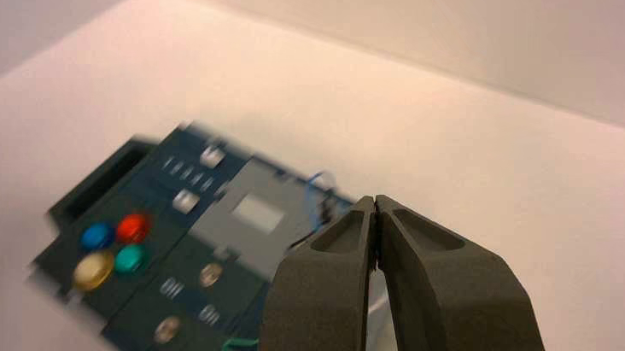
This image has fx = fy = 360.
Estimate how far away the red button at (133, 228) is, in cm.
36.0
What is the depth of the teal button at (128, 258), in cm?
32.3
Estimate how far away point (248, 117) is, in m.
0.559
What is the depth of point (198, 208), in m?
0.371
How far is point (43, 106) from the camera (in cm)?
57.8
